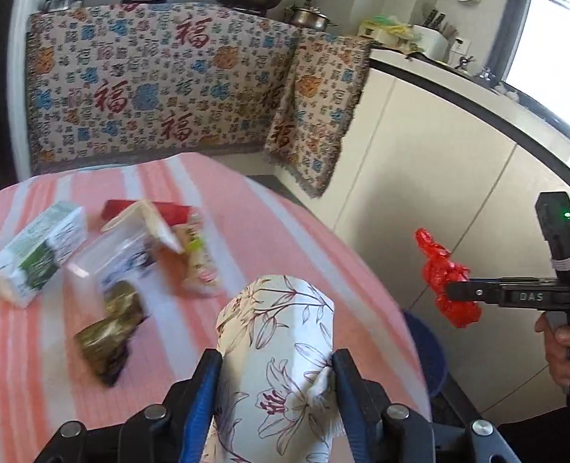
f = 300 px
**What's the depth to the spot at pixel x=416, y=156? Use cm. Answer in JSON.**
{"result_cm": 75.8}

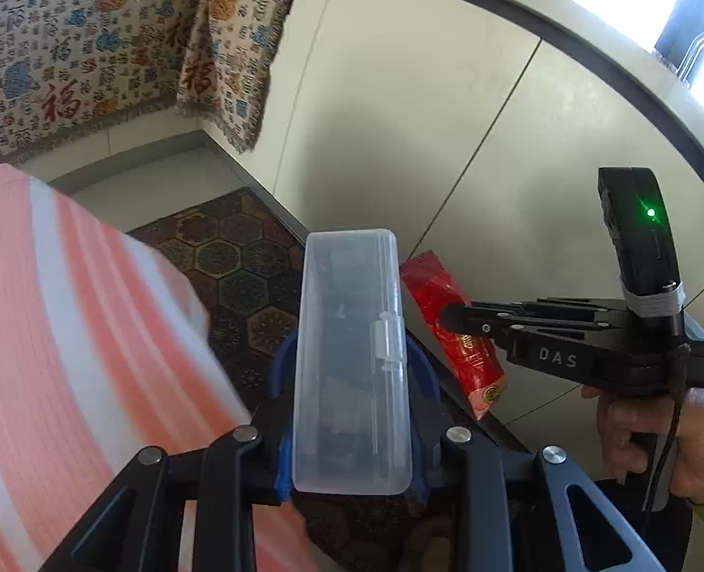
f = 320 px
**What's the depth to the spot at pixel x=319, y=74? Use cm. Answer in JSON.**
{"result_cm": 54.2}

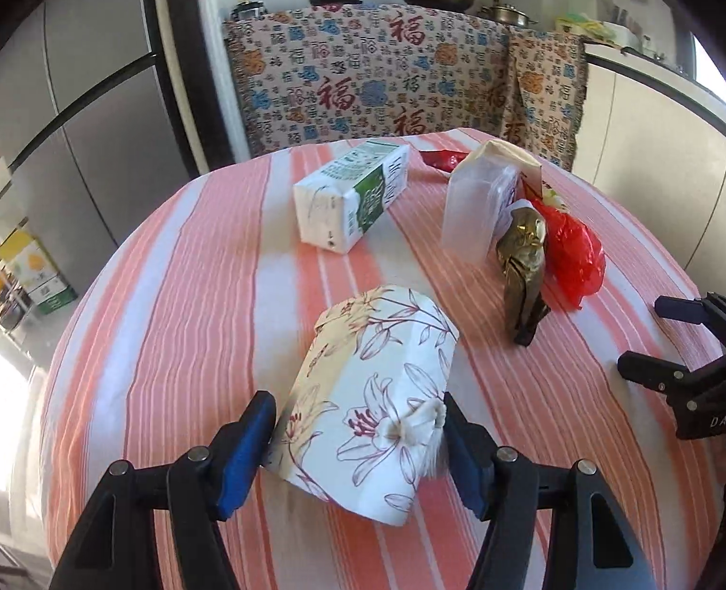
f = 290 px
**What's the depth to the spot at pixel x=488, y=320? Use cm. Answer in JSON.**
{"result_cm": 14.8}

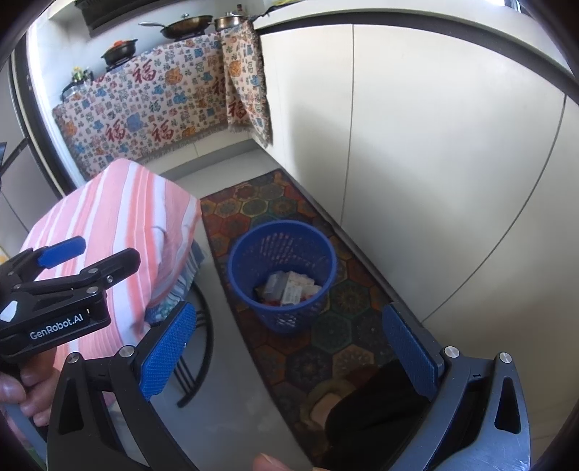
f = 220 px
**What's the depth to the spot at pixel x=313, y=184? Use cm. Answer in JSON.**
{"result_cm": 78.9}

